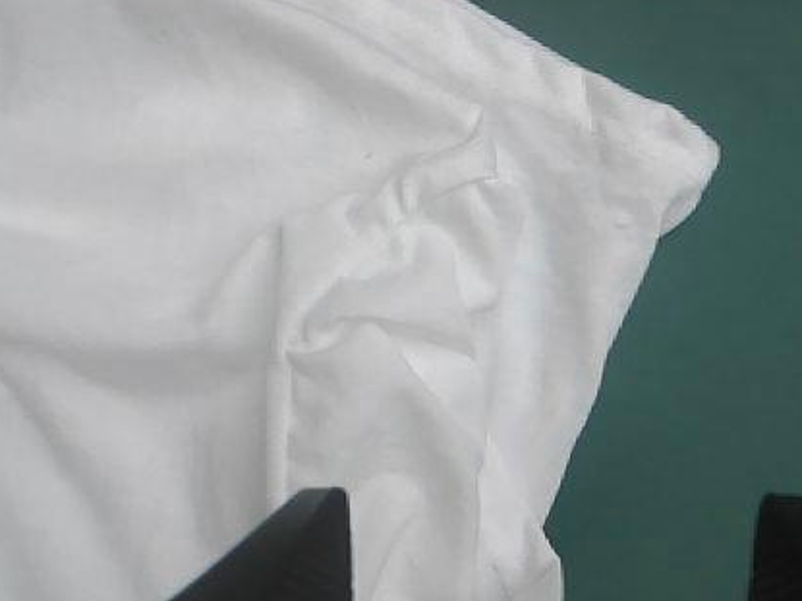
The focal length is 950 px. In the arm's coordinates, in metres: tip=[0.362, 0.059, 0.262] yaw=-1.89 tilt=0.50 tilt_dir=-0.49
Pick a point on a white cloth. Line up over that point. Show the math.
White cloth: pixel (281, 227)
Going straight down, the gripper lands at: (494, 485)
Offset right in the image ≈ -0.065 m
Offset up in the image ≈ 0.075 m
Image right, in the arm's axes = (cos(yaw), sin(yaw)) = (cos(-1.89), sin(-1.89)) = (-0.314, -0.949)
Image up, in the arm's axes = (-sin(yaw), cos(yaw)) = (0.949, -0.314)
Move = offset right × image right + offset up × image up = -0.065 × (-0.314, -0.949) + 0.075 × (0.949, -0.314) = (0.092, 0.038) m
Goal = tip + move = (0.362, 0.059) + (0.092, 0.038) = (0.454, 0.097) m
Length of the move = √(0.092² + 0.038²) = 0.100 m
Already lined up (within 0.02 m)? 0.100 ≥ 0.02, so no
